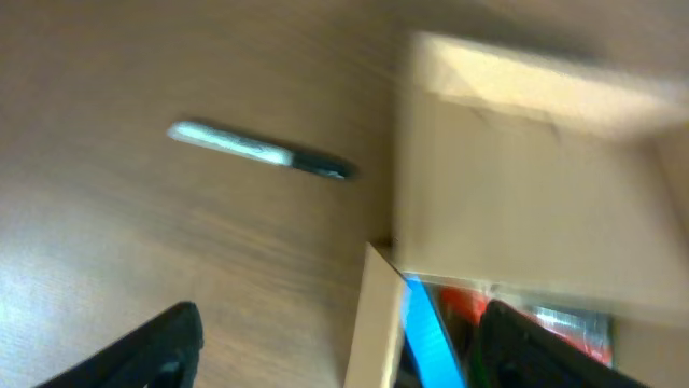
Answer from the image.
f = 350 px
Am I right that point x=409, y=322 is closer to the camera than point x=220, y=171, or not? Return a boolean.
true
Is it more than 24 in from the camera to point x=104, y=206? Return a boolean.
false
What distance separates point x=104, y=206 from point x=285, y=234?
5.5 in
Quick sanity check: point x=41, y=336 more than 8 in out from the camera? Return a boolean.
true
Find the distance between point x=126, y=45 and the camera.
10.3 in
